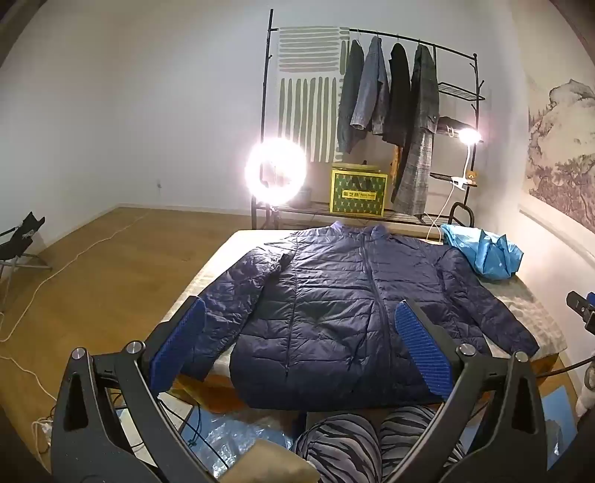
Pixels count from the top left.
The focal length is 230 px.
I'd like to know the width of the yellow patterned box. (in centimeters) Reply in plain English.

Somewhere near 33.8 centimeters.

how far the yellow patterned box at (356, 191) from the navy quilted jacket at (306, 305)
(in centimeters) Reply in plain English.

Just about 98.6 centimeters.

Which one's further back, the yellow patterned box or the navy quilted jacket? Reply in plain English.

That's the yellow patterned box.

